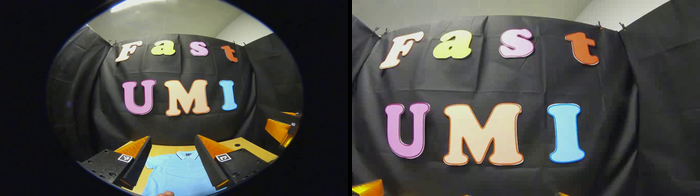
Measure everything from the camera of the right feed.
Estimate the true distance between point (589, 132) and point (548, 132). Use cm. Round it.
21 cm
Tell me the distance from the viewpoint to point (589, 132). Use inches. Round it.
29 in
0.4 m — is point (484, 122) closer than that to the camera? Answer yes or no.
No
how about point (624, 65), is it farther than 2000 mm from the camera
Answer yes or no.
No
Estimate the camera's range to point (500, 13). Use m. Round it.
2.31 m
